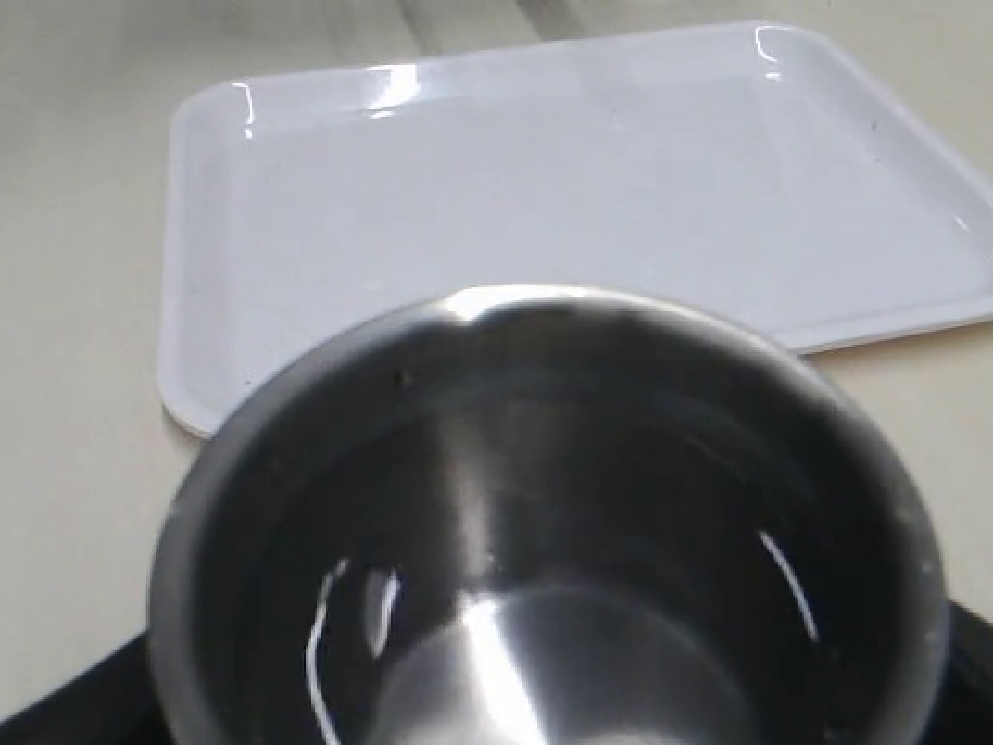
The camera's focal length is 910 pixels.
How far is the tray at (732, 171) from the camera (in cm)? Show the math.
Actual span ≈ 26.5 cm
Edges: (165, 264), (958, 156)
Apparent span = √((958 - 165)² + (264 - 156)²) = 800 px
Depth = focal length × actual span / apparent span = 910 × 26.5 / 800 = 30.1 cm
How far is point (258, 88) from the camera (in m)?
0.35
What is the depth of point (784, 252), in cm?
29.7
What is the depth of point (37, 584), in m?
0.21
